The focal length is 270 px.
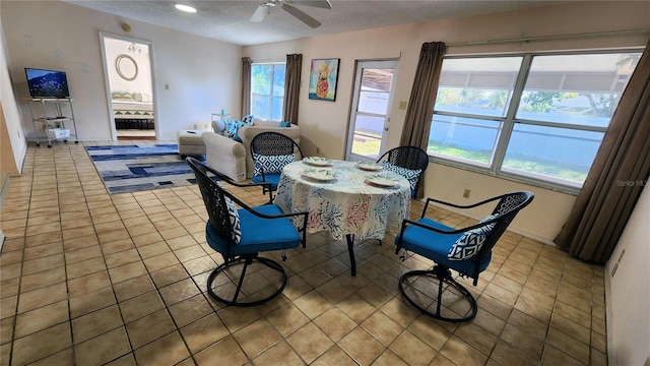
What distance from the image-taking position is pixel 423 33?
3.54 m

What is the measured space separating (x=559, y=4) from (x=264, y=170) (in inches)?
128

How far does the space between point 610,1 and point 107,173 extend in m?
5.76

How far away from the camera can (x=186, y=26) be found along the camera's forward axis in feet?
17.2

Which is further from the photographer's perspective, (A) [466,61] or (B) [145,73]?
(B) [145,73]

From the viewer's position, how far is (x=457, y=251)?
153cm

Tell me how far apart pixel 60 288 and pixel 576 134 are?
4356 mm

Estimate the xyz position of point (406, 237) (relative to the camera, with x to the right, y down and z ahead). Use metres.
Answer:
(0.53, 0.35, 1.75)

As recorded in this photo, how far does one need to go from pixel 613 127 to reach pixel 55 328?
4.21m

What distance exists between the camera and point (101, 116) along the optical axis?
5.32 m

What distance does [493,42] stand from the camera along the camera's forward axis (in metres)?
3.00

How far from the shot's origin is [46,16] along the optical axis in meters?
4.43

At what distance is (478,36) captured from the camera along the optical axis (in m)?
3.11

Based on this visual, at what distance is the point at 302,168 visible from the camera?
218 centimetres

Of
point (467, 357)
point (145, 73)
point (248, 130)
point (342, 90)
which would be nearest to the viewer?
point (467, 357)

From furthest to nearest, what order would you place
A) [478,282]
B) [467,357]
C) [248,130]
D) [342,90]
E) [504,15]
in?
[342,90] → [248,130] → [504,15] → [478,282] → [467,357]

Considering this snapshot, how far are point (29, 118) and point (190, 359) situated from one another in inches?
232

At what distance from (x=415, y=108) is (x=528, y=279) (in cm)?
230

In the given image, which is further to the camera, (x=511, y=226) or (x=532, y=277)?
(x=511, y=226)

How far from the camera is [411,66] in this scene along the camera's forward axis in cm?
369

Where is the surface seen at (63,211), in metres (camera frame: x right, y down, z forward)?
(-2.46, 0.27, 2.55)

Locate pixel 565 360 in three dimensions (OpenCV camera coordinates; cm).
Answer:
(133, 98, 150)
